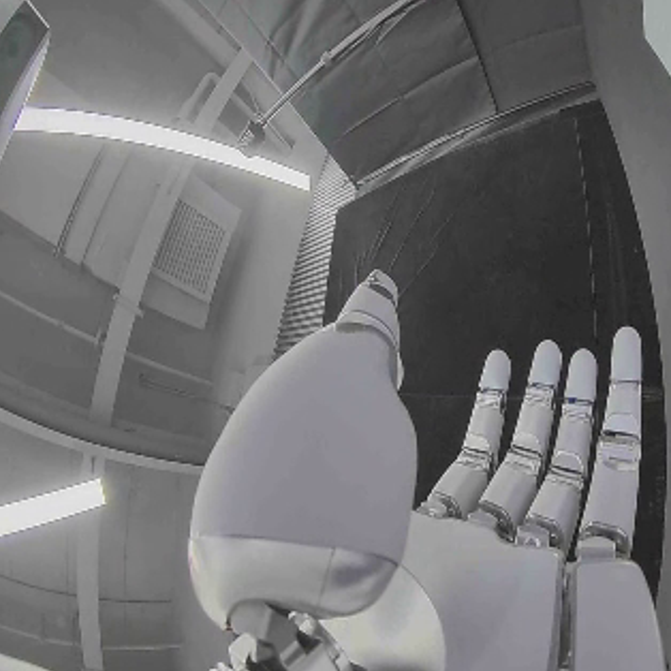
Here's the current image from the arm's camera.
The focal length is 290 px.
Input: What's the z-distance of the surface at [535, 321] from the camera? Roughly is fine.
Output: About 0.6 meters
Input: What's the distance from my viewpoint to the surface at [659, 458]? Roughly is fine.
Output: About 0.3 meters
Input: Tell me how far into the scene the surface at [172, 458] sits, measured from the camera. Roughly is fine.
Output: About 1.7 meters
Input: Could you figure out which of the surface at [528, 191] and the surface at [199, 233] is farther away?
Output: The surface at [199, 233]
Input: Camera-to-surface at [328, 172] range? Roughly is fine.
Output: About 1.9 meters
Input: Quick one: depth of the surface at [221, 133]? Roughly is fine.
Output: About 2.1 meters
